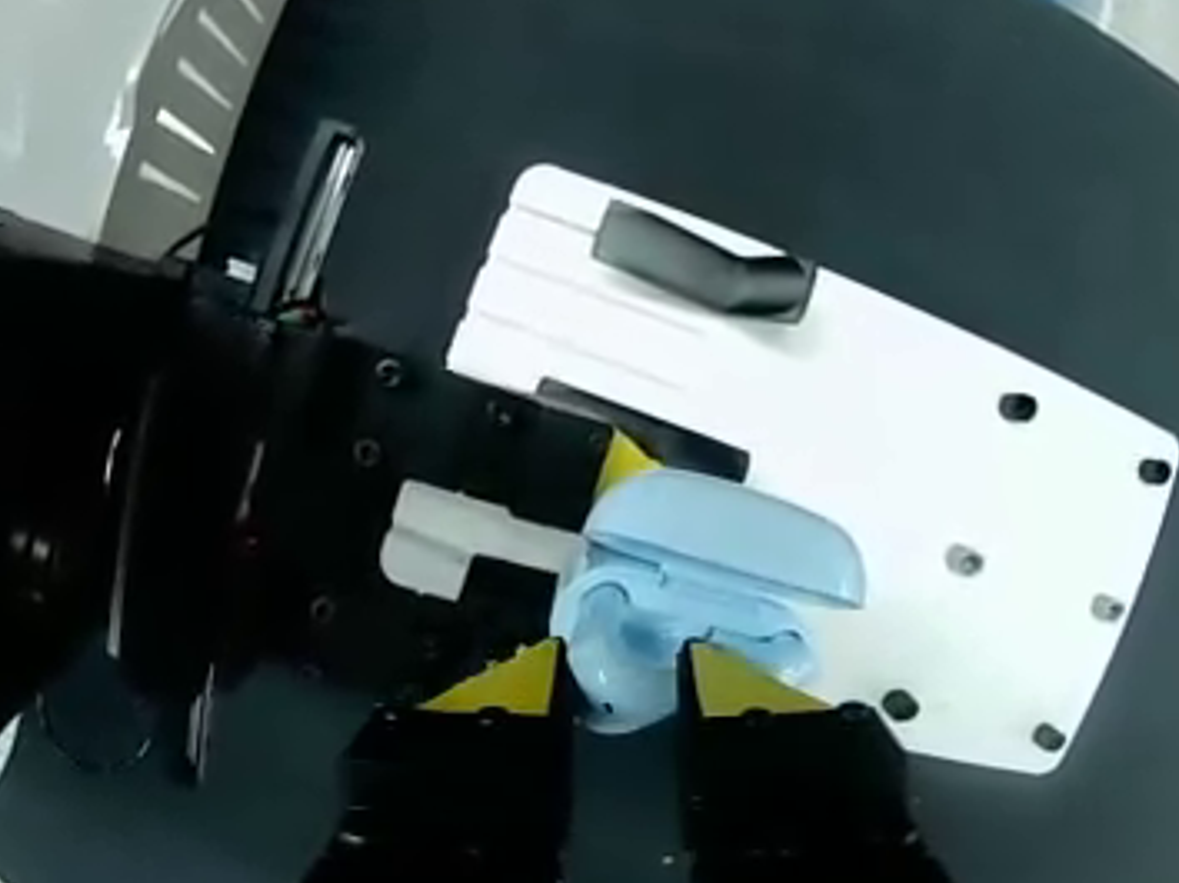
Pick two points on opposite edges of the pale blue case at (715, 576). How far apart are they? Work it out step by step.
True size ≈ 5.0 cm
Edge pixels: (549, 625), (846, 539)
Apparent size = √((846 − 549)² + (625 − 539)²) = 309 px
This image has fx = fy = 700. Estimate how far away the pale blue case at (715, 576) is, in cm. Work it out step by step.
Distance from the camera = focal length × true size ÷ apparent size = 700 × 5.0 ÷ 309 = 11.3 cm
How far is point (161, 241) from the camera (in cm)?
21.8
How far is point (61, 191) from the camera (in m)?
0.254
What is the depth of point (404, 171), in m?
0.250
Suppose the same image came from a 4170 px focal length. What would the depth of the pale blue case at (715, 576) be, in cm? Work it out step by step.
Distance from the camera = focal length × true size ÷ apparent size = 4170 × 5.0 ÷ 309 = 67.5 cm
